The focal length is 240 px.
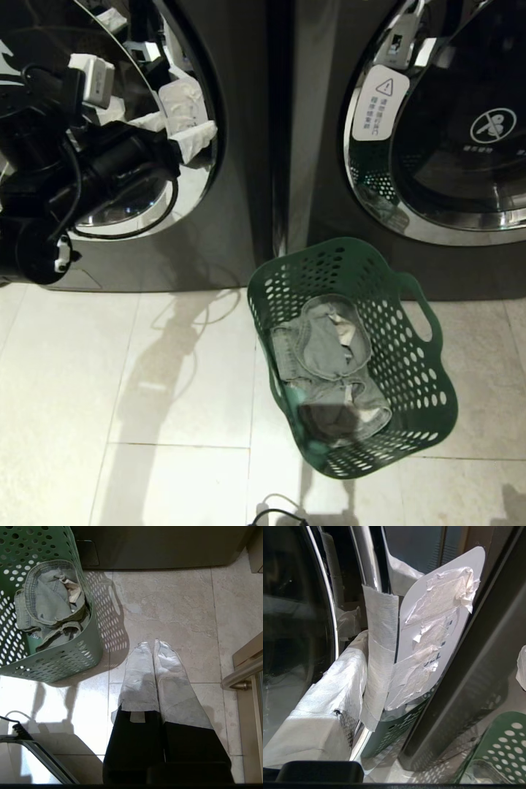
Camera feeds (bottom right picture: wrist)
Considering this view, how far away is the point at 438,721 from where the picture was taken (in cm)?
34.6

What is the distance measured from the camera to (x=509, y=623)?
221 millimetres

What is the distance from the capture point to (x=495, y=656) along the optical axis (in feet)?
0.84

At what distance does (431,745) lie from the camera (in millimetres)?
403

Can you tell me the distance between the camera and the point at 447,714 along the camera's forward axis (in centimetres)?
33.1
